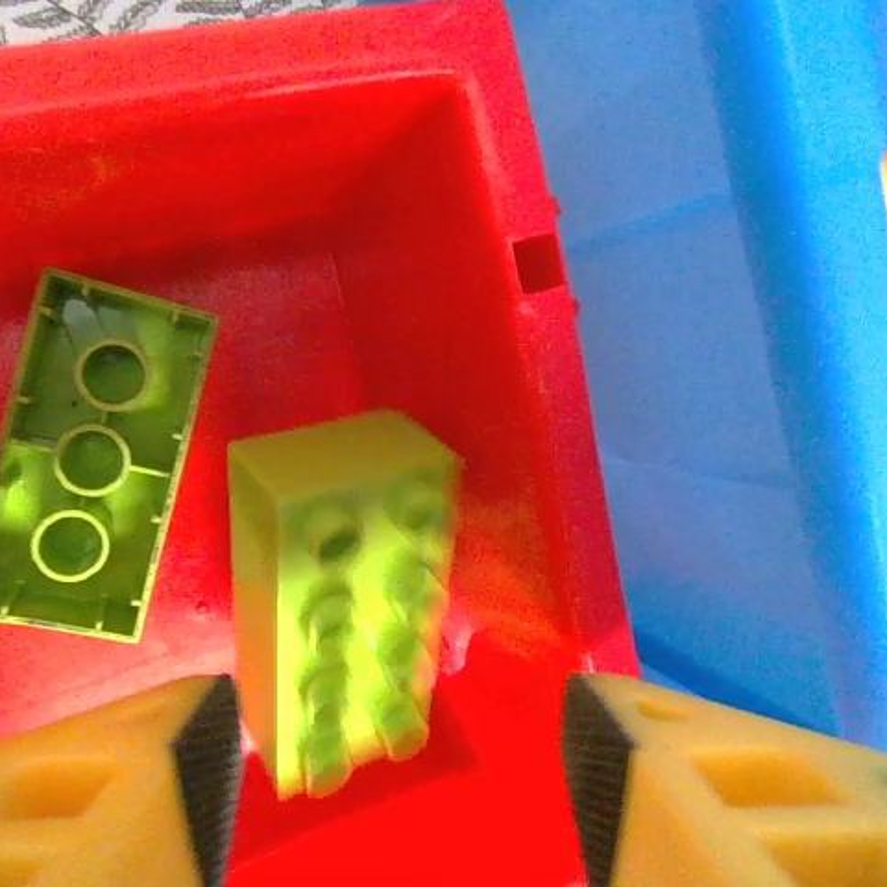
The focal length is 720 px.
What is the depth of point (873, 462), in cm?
7.3
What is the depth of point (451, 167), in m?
0.098
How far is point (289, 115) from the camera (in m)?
0.091
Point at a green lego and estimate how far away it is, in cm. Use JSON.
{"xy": [76, 509], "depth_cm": 12.9}
